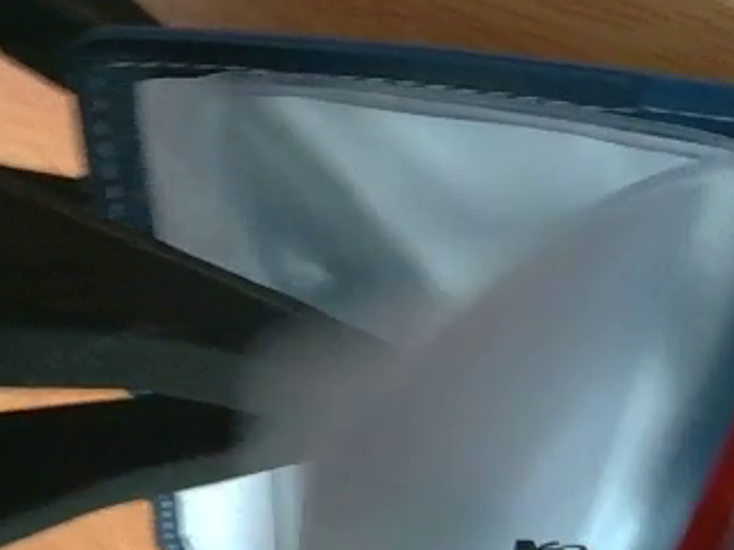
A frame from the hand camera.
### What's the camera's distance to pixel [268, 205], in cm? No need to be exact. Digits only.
12

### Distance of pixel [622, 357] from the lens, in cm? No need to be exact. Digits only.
11

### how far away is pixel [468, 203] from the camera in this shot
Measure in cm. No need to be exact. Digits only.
11

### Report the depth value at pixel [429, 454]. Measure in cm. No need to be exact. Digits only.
11

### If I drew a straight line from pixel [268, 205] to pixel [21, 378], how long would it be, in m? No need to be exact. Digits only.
0.05

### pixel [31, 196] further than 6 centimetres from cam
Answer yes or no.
Yes.

